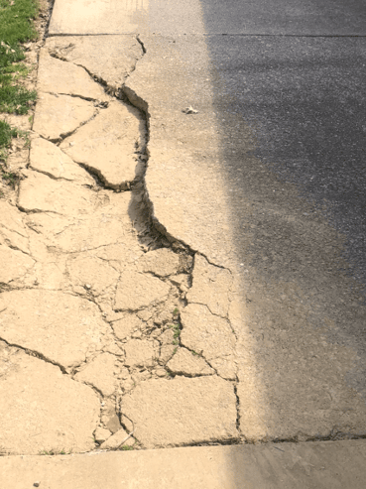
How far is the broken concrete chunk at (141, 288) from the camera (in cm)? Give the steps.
Opposite edges: (116, 289), (169, 289)
True size ≈ 31.7 cm
Size in the image = 169 - 116 = 53 px
Focal length ≈ 530 px
Distance = focal length * true size / size in the image = 530 * 31.7 / 53 = 317.0 cm
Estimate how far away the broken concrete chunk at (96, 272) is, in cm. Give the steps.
Opposite edges: (68, 261), (115, 285)
True size ≈ 33.6 cm
Size in the image = sqrt((115 - 68)^2 + (285 - 261)^2) = 53 px
Distance = focal length * true size / size in the image = 530 * 33.6 / 53 = 336.0 cm
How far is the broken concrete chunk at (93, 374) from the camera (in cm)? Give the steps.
Opposite edges: (77, 371), (114, 392)
True size ≈ 22.2 cm
Size in the image = sqrt((114 - 77)^2 + (392 - 371)^2) = 43 px
Distance = focal length * true size / size in the image = 530 * 22.2 / 43 = 273.6 cm
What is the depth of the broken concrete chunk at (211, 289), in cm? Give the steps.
Opposite edges: (196, 253), (226, 317)
True size ≈ 41.1 cm
Size in the image = sqrt((226 - 196)^2 + (317 - 253)^2) = 71 px
Distance = focal length * true size / size in the image = 530 * 41.1 / 71 = 306.8 cm
